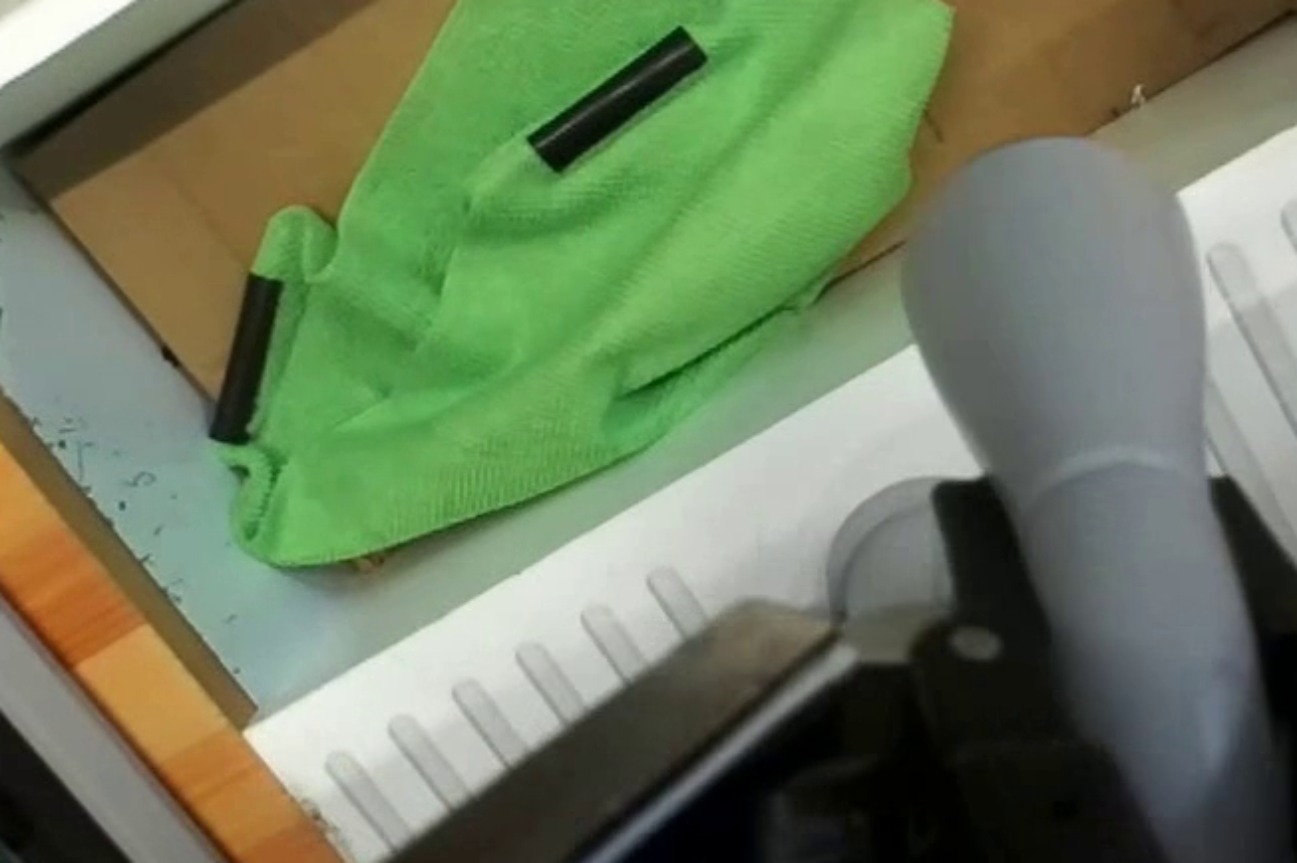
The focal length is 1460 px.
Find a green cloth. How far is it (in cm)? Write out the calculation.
Pixel: (530, 307)
Edge pixels: (414, 80), (741, 362)
Size in the image = √((741 − 414)² + (362 − 80)²) = 432 px
Actual size ≈ 11.1 cm
Depth = focal length × actual size / size in the image = 1460 × 11.1 / 432 = 37.5 cm
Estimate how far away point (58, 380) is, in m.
0.339
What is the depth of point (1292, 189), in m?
0.309
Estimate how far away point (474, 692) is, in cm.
32.8
